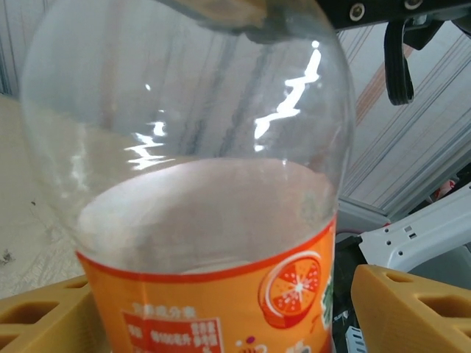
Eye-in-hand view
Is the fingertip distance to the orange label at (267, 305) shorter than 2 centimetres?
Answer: no
